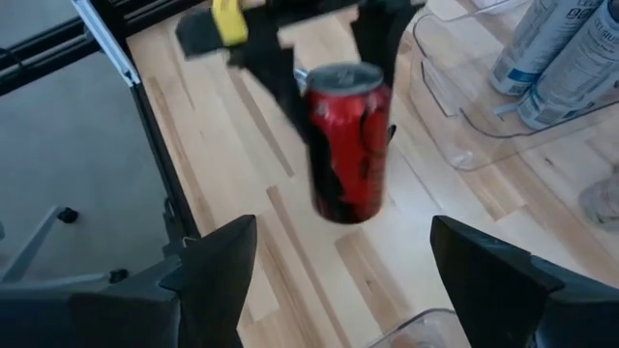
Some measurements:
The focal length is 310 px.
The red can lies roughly 12.1 centimeters from the fingertips.
